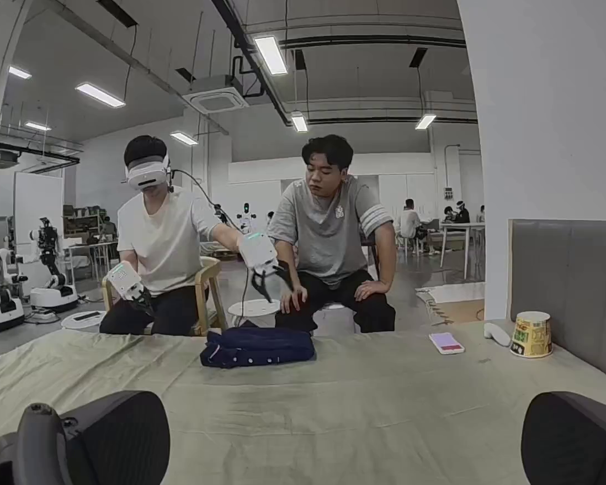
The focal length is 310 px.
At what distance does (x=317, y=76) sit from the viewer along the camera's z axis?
7969 mm

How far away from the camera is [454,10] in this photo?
465.2cm

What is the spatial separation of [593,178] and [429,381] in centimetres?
73.6

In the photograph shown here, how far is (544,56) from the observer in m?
0.745

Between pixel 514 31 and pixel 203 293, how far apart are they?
1757 mm

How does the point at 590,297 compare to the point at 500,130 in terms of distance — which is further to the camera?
the point at 500,130

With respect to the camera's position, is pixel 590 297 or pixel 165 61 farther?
pixel 165 61

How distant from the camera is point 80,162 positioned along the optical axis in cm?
883.2

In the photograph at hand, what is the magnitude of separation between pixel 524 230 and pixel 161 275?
150.2 cm

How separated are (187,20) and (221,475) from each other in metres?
7.303

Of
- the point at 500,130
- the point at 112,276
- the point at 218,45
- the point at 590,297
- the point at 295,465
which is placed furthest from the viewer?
the point at 218,45

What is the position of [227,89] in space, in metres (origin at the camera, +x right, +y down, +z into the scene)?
(-1.436, -2.751, 5.204)

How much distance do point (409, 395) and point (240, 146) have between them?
8886mm

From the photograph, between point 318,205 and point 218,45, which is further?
point 218,45

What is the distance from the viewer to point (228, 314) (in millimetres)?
1547

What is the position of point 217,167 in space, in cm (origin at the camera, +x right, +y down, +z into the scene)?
(-250.1, -215.2, 874.3)

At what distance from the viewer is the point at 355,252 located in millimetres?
1502

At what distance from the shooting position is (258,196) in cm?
860.0

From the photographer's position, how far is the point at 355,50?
22.454ft

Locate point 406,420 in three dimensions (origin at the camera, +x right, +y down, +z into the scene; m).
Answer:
(0.194, 0.352, 0.530)

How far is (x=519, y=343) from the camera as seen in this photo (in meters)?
0.705

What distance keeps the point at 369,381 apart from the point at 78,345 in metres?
1.062

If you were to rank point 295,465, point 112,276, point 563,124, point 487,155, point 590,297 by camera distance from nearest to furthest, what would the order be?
point 295,465 < point 590,297 < point 563,124 < point 112,276 < point 487,155
